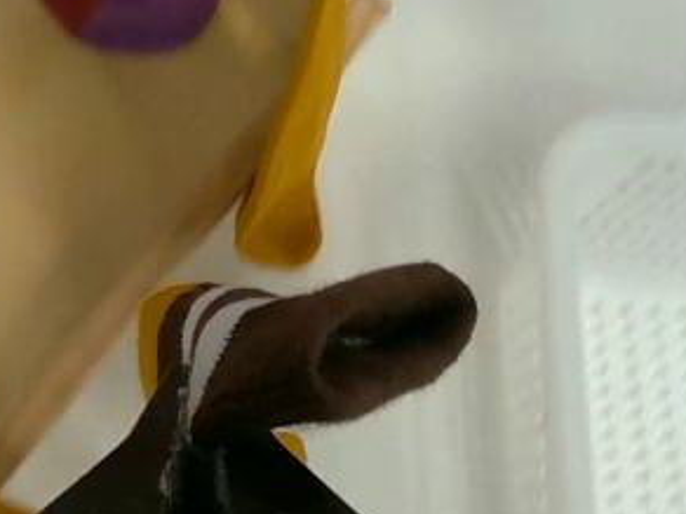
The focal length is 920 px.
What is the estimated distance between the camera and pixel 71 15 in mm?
371

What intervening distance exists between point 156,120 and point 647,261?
0.753ft

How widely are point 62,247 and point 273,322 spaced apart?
262mm

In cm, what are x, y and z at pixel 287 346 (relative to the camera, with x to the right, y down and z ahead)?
(-0.7, 1.1, 11.7)

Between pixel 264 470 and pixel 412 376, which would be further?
pixel 412 376

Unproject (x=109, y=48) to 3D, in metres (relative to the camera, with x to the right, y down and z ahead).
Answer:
(-0.101, -0.090, 0.387)

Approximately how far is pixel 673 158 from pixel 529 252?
0.312ft

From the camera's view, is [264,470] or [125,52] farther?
[125,52]

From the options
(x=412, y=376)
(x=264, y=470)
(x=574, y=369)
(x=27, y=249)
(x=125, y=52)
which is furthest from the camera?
(x=125, y=52)

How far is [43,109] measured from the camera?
377 millimetres

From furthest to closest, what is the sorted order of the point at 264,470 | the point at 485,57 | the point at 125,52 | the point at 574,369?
1. the point at 485,57
2. the point at 125,52
3. the point at 574,369
4. the point at 264,470

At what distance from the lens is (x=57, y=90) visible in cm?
38.0

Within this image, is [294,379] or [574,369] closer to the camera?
[294,379]

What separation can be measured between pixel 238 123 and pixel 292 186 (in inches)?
2.75

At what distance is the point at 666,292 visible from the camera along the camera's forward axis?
45.7 cm

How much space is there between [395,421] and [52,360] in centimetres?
14.7

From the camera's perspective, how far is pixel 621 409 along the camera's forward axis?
1.426 ft

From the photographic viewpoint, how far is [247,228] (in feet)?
1.098

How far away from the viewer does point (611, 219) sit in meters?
0.399

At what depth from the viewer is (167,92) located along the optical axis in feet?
1.305

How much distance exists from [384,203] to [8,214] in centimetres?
16.7

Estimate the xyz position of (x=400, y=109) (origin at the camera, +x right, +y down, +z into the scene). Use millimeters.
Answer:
(26, -70, 443)

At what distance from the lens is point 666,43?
1.667ft
